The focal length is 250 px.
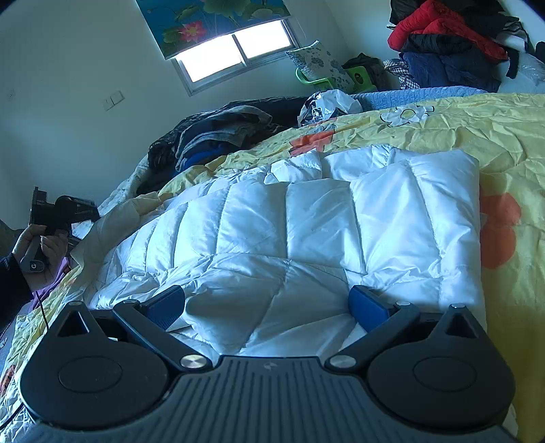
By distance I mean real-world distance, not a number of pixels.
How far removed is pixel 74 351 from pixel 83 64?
2389 mm

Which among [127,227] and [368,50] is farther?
[368,50]

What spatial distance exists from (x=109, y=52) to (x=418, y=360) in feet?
7.85

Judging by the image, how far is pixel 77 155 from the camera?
1.56 m

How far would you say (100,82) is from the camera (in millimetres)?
1445

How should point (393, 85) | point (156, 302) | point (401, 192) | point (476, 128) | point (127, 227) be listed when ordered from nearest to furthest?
point (156, 302)
point (401, 192)
point (476, 128)
point (127, 227)
point (393, 85)

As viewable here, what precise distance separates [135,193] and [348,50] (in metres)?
2.49

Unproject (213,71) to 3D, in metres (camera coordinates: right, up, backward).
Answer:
(-0.488, 1.318, -1.802)

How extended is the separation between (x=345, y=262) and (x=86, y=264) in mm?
411

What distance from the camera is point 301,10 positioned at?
1.78m

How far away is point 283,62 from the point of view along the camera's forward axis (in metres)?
1.93

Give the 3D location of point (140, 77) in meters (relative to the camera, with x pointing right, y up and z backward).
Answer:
(-1.049, 1.200, -1.570)

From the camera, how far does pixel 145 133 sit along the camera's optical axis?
1.75 metres

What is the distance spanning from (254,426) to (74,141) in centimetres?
230.8

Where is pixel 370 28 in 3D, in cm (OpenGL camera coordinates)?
(90.5, 183.3, -166.1)

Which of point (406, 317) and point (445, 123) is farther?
point (445, 123)

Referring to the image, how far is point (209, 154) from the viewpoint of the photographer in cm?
64.0

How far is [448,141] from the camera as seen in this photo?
9.90 inches

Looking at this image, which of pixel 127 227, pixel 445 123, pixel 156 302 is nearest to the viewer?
pixel 156 302

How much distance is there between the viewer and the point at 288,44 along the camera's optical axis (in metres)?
1.92

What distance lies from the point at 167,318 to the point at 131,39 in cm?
232.5

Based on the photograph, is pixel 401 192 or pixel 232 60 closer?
pixel 401 192

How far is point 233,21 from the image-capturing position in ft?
5.39
